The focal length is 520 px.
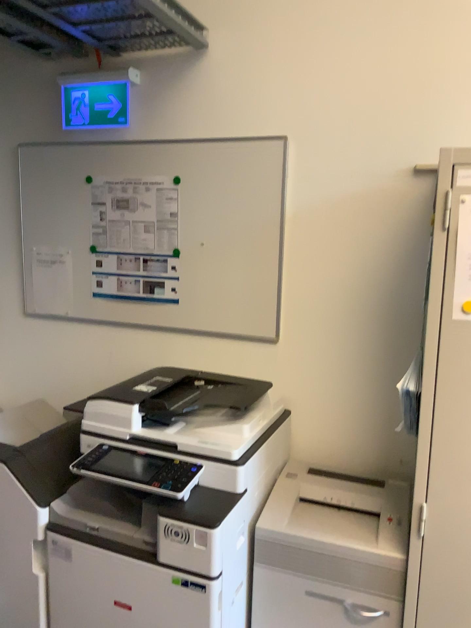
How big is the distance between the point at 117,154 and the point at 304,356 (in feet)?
3.58

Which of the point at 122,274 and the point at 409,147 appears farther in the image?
the point at 122,274

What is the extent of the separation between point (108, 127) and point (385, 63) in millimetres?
1071

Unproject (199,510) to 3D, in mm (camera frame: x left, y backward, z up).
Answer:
(98, -1423, -554)

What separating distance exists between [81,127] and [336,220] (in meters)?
1.11

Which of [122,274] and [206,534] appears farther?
[122,274]

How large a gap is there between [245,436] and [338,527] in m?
0.38

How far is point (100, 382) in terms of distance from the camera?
7.54ft

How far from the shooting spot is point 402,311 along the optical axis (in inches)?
71.1

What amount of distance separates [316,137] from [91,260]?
3.45 ft

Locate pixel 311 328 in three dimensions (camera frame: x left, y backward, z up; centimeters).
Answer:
(-29, -193, -8)

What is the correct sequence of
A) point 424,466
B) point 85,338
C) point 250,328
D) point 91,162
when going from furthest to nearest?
point 85,338 → point 91,162 → point 250,328 → point 424,466

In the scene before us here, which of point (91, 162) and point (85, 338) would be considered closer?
point (91, 162)

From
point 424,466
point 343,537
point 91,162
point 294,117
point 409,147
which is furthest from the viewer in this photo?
point 91,162

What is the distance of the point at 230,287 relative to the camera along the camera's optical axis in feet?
6.59

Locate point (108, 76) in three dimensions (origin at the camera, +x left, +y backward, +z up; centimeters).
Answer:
(51, -210, 93)

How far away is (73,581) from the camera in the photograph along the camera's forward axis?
1.60 metres

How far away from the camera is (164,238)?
2.07 m

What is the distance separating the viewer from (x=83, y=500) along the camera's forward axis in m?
1.64

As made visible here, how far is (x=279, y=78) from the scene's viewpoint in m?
1.84

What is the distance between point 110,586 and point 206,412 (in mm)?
581

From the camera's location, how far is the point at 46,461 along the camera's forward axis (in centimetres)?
172

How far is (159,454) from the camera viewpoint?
1.61m
